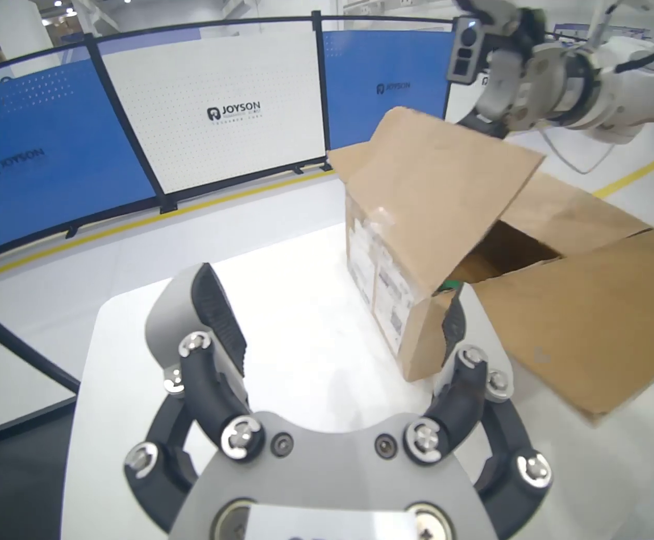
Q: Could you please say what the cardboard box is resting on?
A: A white table.
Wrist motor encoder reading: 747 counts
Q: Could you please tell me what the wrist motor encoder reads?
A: 747 counts.
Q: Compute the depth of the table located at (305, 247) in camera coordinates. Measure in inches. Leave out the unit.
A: 20.5
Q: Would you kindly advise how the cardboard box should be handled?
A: Grip it gently and watch out for the open flaps, since cardboard can bend or crush.
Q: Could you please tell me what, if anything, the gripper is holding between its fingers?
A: The gripper isn't holding anything between its open fingers.
